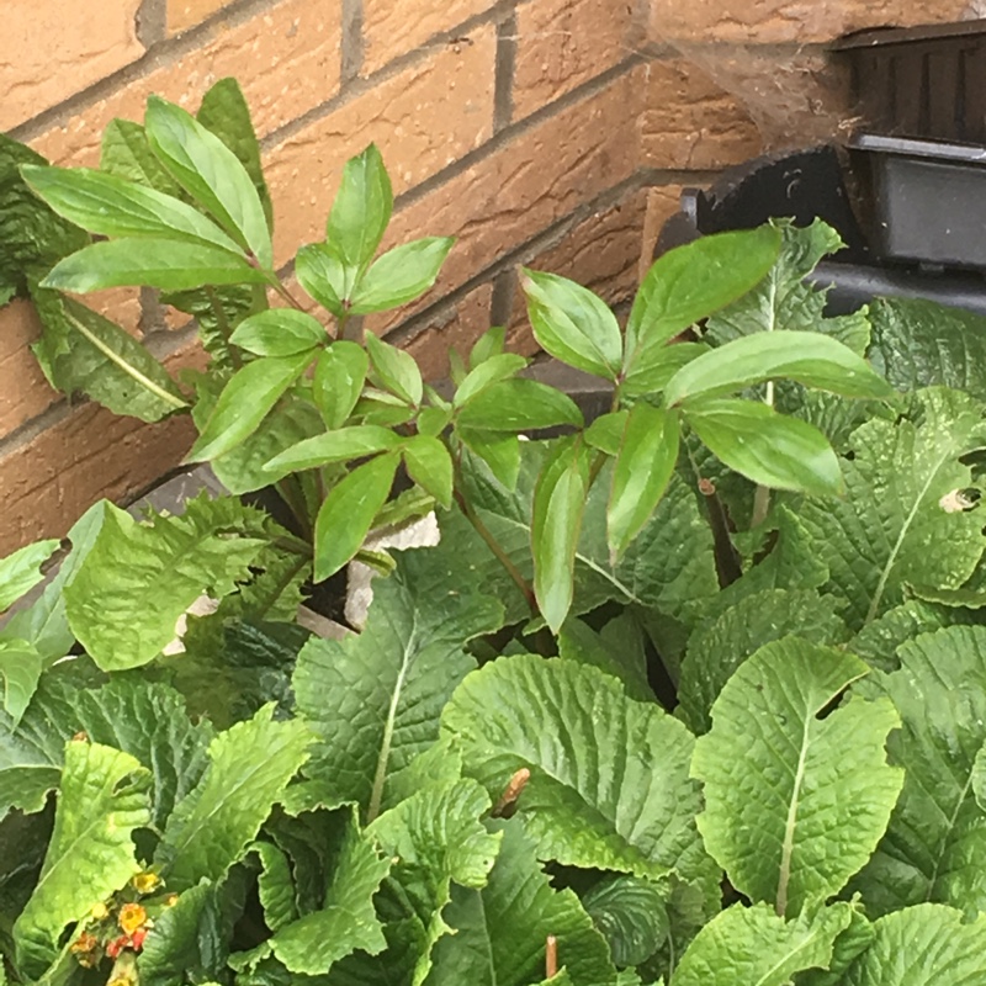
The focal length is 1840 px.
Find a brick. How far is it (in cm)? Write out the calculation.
Pixel: (528, 184)
Opposite edges: (404, 314), (641, 83)
Size in pixels = sqrt((641 - 404)^2 + (314 - 83)^2) = 331 px
True size ≈ 22.6 cm
Distance from the camera = focal length * true size / size in pixels = 1840 * 22.6 / 331 = 125.6 cm
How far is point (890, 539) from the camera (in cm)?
94.1
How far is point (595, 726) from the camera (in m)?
0.84
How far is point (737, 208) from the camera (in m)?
1.14
